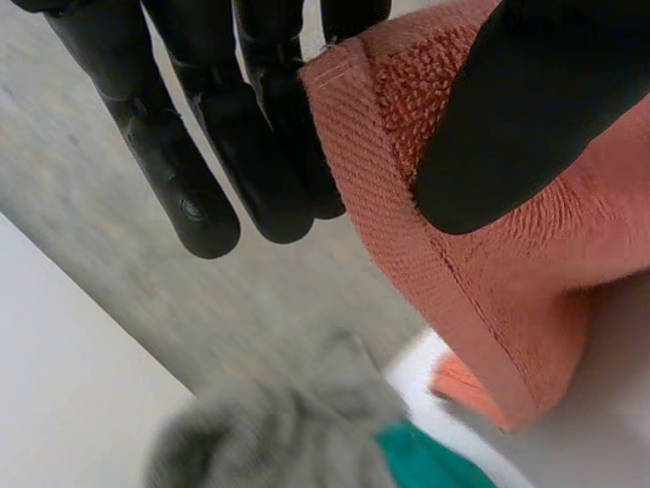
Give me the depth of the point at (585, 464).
23.7 cm

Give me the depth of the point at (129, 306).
59.1 cm

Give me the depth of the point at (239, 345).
59.2 cm

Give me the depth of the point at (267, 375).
59.5 cm

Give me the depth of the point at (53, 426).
38.9 cm

